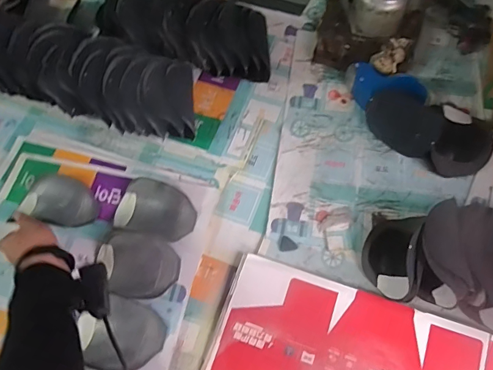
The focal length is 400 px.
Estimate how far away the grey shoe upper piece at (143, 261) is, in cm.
65.8
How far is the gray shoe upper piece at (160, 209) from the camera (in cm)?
69.2
